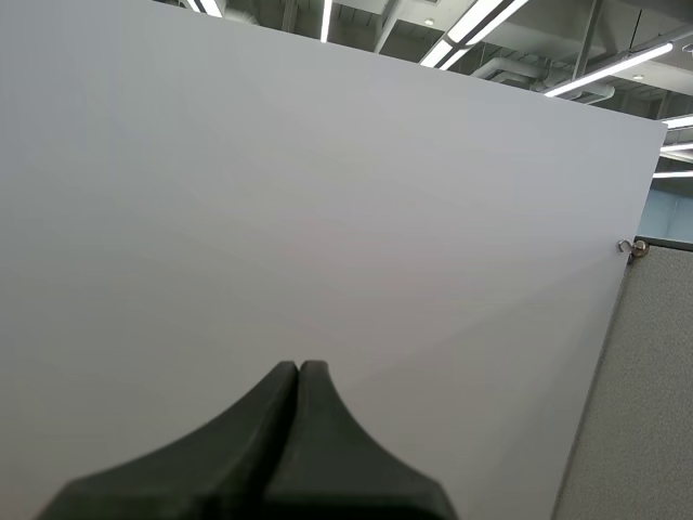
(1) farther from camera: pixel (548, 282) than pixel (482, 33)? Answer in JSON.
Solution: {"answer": false}
